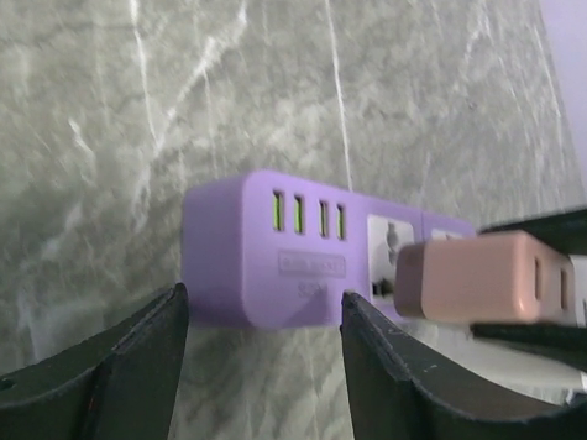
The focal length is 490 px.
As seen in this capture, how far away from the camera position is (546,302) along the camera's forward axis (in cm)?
14.2

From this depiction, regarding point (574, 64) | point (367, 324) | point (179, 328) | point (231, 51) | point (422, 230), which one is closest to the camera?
point (367, 324)

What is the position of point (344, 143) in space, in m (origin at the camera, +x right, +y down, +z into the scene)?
(0.024, -0.036, 0.233)

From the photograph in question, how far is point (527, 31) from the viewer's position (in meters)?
0.480

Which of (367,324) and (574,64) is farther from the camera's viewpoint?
(574,64)

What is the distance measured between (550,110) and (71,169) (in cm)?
50.2

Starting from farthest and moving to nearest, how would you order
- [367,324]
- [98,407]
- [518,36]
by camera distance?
[518,36], [367,324], [98,407]

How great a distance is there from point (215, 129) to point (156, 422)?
0.341 feet

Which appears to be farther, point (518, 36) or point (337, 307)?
point (518, 36)

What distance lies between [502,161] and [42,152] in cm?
34.5

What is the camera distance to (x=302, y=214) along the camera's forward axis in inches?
6.24

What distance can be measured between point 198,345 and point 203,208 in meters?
0.046

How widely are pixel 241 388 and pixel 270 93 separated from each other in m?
0.116

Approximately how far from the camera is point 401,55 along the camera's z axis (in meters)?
0.287

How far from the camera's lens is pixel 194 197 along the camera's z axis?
157mm

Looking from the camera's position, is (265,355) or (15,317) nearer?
(15,317)

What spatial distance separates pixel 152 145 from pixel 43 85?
0.116 feet

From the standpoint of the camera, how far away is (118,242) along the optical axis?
5.63 inches

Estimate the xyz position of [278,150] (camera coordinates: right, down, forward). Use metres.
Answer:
(-0.006, -0.028, 0.200)

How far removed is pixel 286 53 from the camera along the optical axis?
0.211m

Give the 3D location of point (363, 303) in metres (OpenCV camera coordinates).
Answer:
(0.019, 0.022, 0.128)

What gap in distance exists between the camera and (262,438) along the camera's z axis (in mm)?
172

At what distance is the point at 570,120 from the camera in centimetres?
56.7
